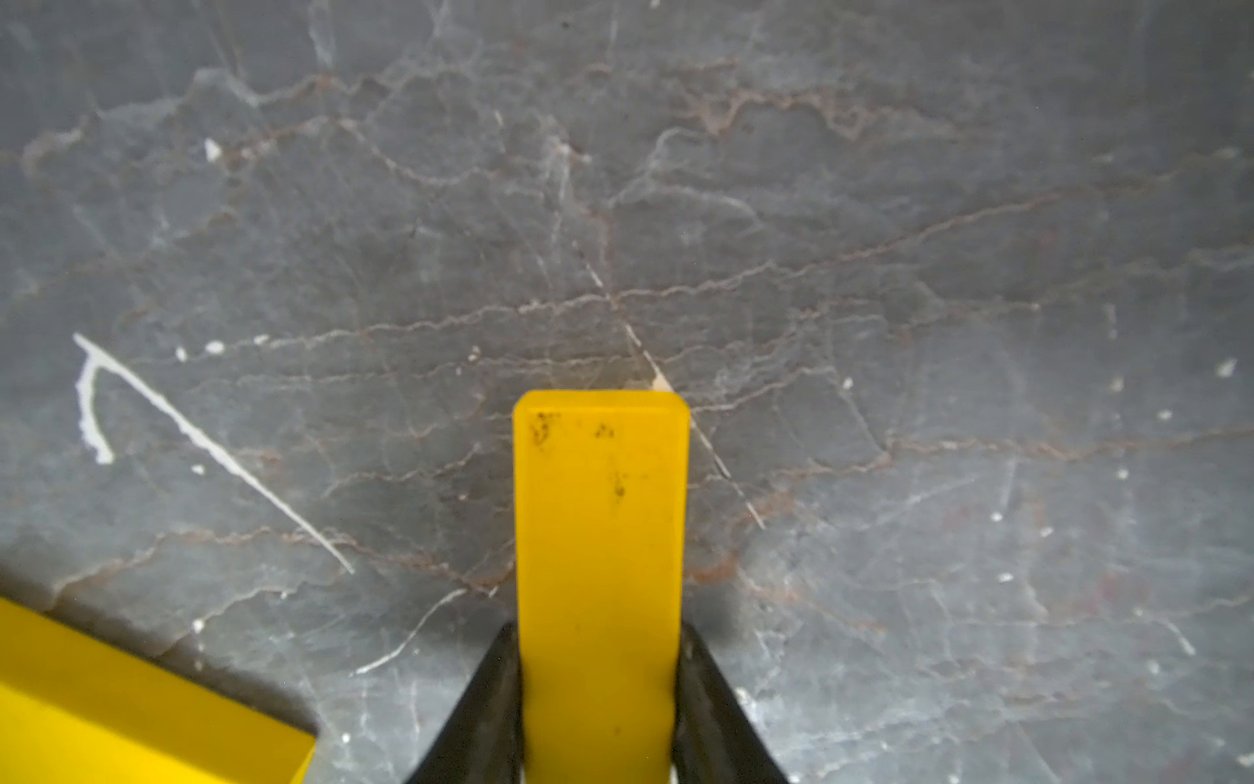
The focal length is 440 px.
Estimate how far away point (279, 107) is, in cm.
7.8
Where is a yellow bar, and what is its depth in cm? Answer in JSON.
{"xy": [598, 445], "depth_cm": 7.1}
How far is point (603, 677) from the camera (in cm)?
7.7
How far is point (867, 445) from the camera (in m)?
0.09
